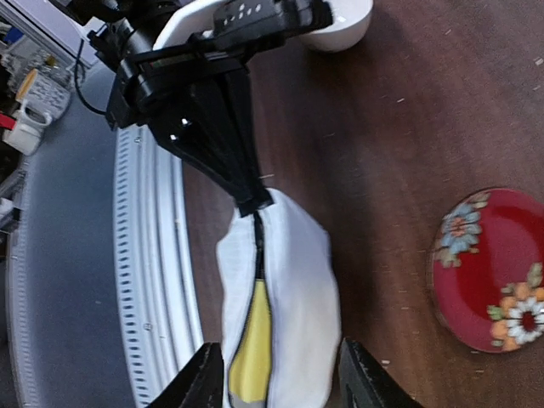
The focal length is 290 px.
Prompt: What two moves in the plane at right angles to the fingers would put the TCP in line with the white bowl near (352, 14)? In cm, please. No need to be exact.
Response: right: 9 / up: 18

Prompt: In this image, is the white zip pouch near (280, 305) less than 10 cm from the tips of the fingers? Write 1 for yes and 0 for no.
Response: 1

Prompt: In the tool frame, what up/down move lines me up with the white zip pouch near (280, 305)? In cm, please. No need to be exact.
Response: down: 4

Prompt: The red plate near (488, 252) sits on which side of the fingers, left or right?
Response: right

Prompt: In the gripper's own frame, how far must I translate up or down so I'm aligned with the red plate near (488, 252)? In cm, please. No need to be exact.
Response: down: 5

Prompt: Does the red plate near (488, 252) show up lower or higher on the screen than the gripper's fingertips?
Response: higher

